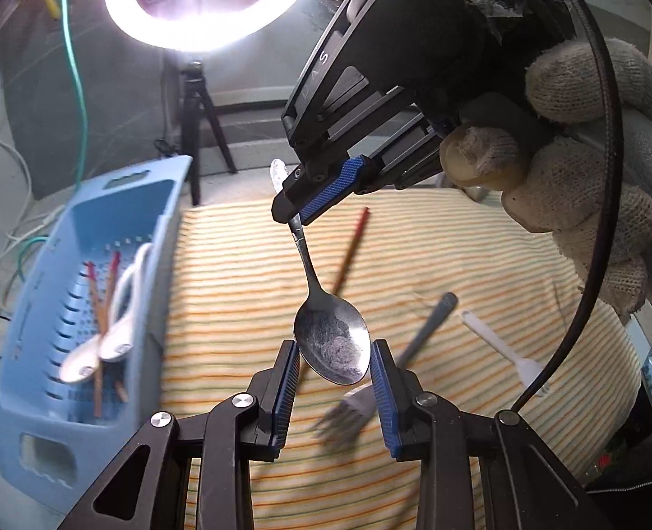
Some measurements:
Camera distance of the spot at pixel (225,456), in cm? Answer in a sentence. From the lens, the spot at pixel (225,456) is about 5.3 cm away.
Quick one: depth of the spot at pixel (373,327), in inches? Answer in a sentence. Measured from the camera, the spot at pixel (373,327) is 8.5 in away.
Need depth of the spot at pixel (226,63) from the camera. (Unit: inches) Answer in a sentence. Seen from the camera, the spot at pixel (226,63) lies at a depth of 14.0 in.
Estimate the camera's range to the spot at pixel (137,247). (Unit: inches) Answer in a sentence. Measured from the camera, the spot at pixel (137,247) is 11.5 in away.
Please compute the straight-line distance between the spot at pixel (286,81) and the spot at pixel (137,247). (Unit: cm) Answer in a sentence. A straight line from the spot at pixel (286,81) to the spot at pixel (137,247) would be 36.6 cm long.
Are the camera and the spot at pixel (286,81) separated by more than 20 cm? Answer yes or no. yes
